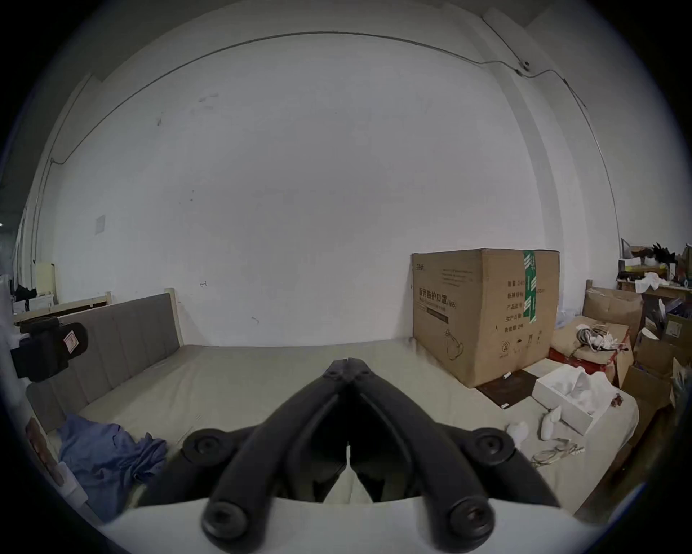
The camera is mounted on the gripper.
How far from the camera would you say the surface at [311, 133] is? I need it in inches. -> 41.2 in
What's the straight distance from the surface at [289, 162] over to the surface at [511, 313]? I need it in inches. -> 51.7 in
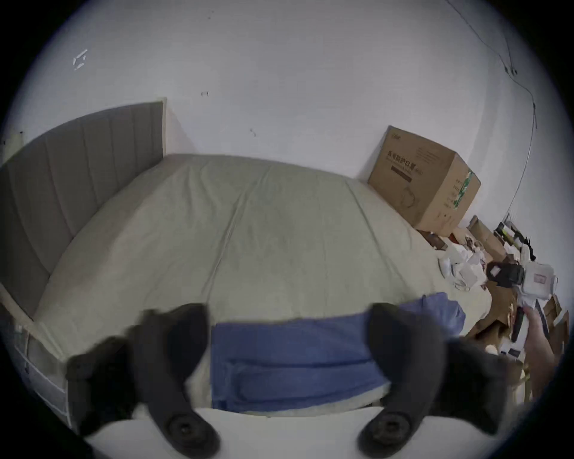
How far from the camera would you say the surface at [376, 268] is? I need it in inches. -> 18.0 in
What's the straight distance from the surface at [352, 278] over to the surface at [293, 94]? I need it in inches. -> 40.0 in
